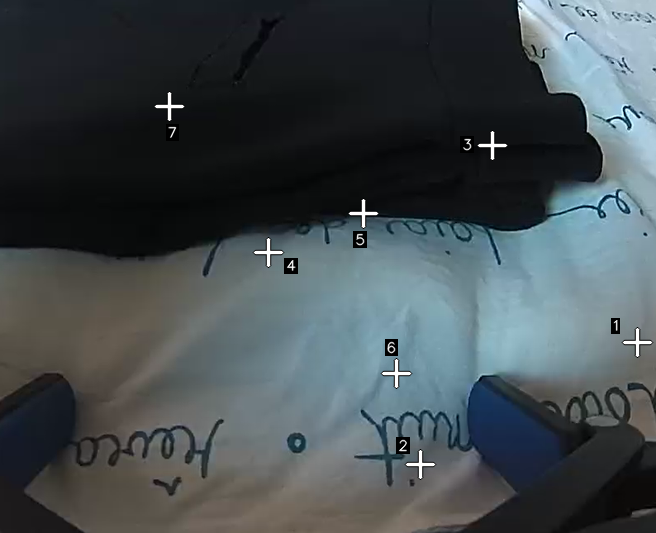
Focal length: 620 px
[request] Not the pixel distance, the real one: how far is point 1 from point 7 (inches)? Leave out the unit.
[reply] 6
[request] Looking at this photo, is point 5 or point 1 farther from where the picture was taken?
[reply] point 5
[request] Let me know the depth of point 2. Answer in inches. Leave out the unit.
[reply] 5
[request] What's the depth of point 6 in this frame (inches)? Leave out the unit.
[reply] 6
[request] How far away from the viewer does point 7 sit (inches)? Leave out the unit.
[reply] 6
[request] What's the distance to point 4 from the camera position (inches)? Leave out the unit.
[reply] 6
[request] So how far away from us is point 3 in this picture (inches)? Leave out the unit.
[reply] 6
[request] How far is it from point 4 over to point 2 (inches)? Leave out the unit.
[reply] 3
